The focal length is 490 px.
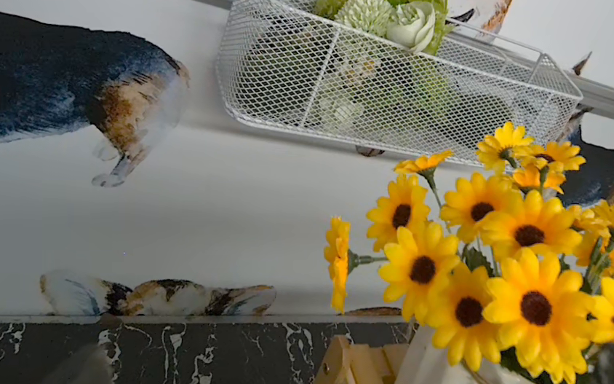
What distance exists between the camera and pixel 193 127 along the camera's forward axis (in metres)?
0.57

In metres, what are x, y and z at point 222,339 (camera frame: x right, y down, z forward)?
(-0.104, 0.167, 0.680)

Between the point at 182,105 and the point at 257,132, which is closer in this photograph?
the point at 182,105

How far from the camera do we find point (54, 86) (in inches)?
19.70

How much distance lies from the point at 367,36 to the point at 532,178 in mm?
197

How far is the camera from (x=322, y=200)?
0.68 m

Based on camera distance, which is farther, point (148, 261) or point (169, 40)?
point (148, 261)

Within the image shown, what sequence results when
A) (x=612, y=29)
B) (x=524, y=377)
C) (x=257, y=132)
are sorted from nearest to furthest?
(x=524, y=377), (x=257, y=132), (x=612, y=29)

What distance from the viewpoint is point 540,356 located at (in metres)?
0.18

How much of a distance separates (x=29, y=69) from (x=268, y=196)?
0.29 meters

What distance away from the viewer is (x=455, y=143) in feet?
1.69

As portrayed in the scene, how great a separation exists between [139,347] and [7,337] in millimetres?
134

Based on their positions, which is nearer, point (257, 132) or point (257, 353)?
point (257, 132)

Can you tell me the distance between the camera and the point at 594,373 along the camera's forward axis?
9.4 centimetres

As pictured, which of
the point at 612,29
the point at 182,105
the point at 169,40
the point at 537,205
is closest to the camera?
the point at 537,205

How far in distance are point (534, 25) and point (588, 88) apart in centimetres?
14.1

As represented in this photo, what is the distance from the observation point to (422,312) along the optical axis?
206mm

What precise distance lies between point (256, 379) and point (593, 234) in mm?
520

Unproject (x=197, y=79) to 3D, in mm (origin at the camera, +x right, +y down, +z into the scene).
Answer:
(-118, -118, 534)

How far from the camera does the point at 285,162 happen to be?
0.63m

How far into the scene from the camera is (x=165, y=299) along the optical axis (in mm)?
697

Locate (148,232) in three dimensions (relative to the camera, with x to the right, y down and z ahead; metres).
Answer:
(-0.188, 0.038, 0.630)

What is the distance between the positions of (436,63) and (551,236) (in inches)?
10.74
